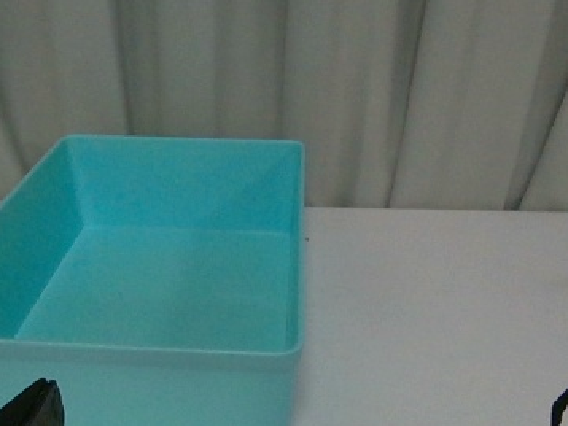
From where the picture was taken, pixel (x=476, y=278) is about 61.7 centimeters away.
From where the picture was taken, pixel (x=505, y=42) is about 60.8 centimeters away.
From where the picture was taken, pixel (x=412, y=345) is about 51.4 centimeters away.
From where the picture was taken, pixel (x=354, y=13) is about 59.3 centimeters away.
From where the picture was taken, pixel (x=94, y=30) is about 58.9 centimeters away.
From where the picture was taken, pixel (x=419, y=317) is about 55.1 centimeters away.
